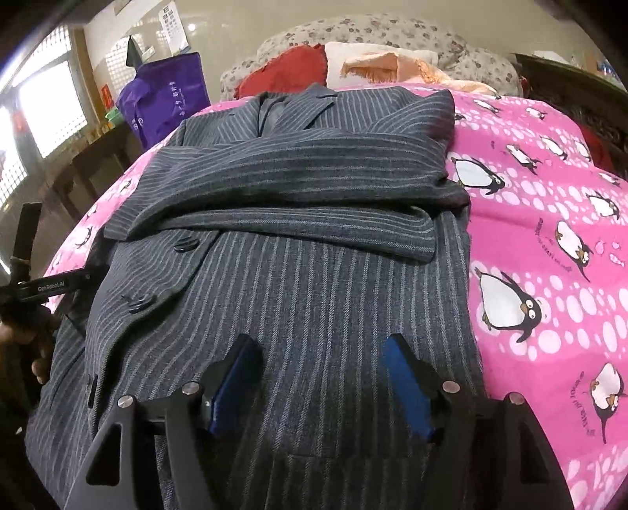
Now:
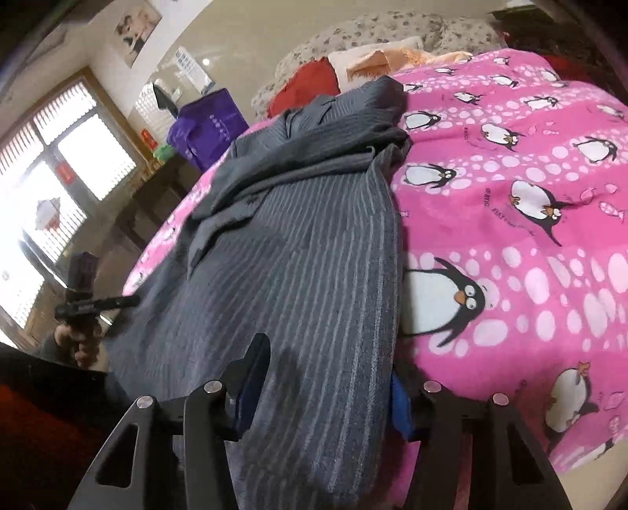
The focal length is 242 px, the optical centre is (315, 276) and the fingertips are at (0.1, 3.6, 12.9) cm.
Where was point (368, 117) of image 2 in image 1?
[421, 151]
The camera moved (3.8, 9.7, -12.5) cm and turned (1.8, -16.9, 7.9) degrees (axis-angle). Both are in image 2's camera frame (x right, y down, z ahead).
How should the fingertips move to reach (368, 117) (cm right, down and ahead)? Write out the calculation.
Same point in image 1: (421, 151)
Lens distortion: noticeable, but triangulation still works here
Corrected for the turn = (421, 151) rotated by (-1.8, 16.9, -7.9) degrees = (496, 117)
Shift in x = 496 - 368 = 128 px
Pixels from centre = 496 - 315 = 181 px
Depth = (focal length × move right - pixels from centre × move ahead) / shift = (242 × 3.8 - 181 × (-12.5)) / 128 = (919.6 - (-2262.5)) / 128 = 3182.1 / 128 = 24.9 cm
Right of the camera ≈ 6.5 cm
Down from the camera ≈ -19.8 cm
From the fingertips = (right, down, depth) - fingertips = (6.5, -19.8, 24.9) - (0.1, 3.6, 12.9) = (6.4, -23.4, 12.0) cm
Between the fingers? no
